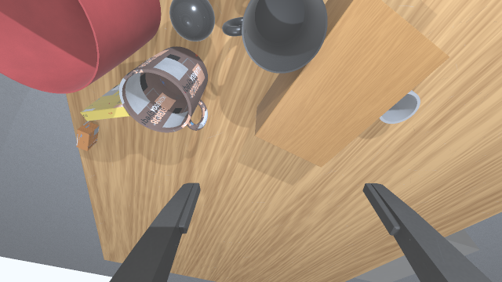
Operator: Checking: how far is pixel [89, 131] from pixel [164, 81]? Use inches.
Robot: 8.0
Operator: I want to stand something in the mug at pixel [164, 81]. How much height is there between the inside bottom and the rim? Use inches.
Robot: 3.9
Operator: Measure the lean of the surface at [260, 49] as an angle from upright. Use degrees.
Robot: 4
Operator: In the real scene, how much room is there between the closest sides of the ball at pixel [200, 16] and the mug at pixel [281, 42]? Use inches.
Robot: 0.7
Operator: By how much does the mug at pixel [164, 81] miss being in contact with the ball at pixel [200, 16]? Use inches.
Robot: 0.9
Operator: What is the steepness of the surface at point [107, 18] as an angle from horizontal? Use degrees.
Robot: 89
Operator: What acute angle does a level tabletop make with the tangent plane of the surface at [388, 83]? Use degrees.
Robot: 0
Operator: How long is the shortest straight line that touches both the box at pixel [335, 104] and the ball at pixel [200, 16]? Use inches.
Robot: 4.6
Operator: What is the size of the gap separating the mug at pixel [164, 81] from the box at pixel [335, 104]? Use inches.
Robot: 3.2
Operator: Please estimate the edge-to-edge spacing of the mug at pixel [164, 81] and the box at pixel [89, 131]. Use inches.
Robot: 7.4
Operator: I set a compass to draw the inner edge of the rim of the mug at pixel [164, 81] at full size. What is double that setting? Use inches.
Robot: 3.3
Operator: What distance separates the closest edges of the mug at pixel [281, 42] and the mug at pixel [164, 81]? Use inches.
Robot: 2.8
